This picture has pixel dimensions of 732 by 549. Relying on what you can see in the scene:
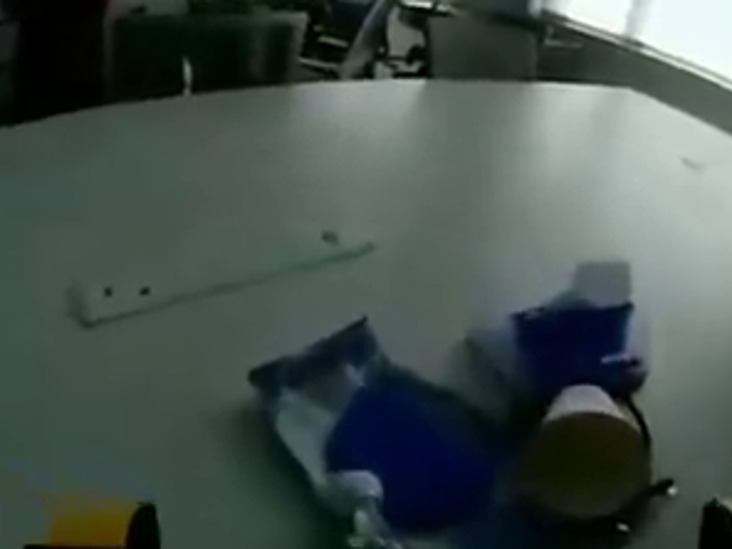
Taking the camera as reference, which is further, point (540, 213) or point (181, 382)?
point (540, 213)

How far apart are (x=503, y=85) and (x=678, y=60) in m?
1.589

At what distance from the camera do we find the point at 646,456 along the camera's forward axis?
10.14 inches

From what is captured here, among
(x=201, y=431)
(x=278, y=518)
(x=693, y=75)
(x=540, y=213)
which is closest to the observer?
(x=278, y=518)

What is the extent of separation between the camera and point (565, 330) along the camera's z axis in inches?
15.56

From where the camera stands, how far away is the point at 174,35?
1.150 metres

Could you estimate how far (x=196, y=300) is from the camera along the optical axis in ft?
1.541

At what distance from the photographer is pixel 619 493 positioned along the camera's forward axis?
26.6cm

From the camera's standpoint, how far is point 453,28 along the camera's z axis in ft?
4.950

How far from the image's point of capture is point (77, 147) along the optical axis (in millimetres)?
744

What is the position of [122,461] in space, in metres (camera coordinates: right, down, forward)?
(-0.176, 0.129, 0.325)

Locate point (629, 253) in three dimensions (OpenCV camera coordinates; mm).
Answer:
(318, -25, 581)

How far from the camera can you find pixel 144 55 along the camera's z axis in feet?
4.000

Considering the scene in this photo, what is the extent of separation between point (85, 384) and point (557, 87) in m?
1.240

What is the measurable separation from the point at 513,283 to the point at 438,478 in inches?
9.97

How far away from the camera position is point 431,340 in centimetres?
44.1

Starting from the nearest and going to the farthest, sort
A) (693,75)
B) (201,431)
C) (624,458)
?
(624,458) < (201,431) < (693,75)

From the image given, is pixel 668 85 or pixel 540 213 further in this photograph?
pixel 668 85

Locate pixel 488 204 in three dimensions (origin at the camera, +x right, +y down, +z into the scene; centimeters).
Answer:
(15.4, -9.0, 65.0)

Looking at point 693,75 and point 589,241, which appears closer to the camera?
point 589,241

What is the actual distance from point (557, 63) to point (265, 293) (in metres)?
2.741

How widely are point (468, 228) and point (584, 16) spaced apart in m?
2.607

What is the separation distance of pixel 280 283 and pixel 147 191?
10.46 inches
